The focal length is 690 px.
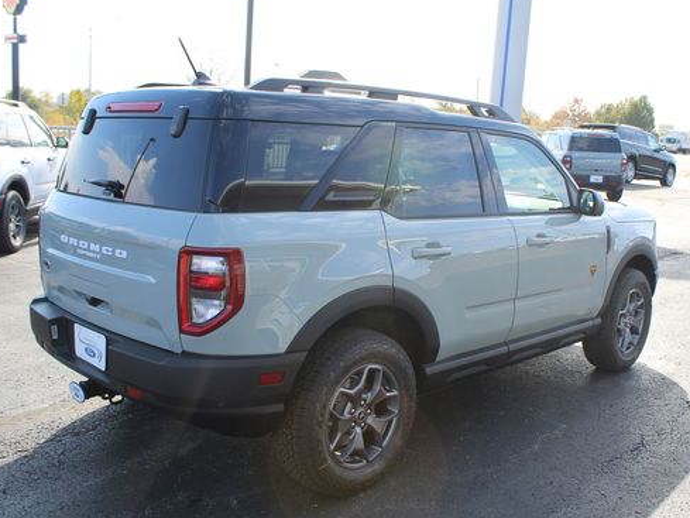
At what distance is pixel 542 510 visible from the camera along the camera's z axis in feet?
10.2

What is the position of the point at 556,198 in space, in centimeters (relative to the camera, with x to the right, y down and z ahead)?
(135, -39, 434)

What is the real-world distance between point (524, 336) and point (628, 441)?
32.9 inches

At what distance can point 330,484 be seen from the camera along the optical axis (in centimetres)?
312

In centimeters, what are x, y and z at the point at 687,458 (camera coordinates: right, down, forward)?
(188, 109, 368)

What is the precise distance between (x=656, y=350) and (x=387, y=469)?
3350 mm

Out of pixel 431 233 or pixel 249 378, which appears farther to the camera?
pixel 431 233

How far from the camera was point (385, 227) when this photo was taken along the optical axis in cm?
325

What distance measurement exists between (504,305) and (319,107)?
5.06 ft

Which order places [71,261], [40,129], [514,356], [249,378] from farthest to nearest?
[40,129] → [514,356] → [71,261] → [249,378]

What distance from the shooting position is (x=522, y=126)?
4218mm

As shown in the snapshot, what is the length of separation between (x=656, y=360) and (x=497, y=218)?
2.52 meters

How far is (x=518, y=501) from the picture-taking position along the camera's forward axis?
3.19 meters

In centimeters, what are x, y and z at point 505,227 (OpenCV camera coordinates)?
(90, -17, 384)

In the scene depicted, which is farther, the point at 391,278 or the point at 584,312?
the point at 584,312

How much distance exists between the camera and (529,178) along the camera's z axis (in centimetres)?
421

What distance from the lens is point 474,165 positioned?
3823mm

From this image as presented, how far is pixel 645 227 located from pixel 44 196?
773cm

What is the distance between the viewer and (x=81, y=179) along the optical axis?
357 centimetres

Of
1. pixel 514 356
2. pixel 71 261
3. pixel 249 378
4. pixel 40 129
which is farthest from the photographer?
pixel 40 129

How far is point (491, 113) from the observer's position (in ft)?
13.9

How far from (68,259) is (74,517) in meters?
1.19

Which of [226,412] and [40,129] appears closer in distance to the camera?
[226,412]
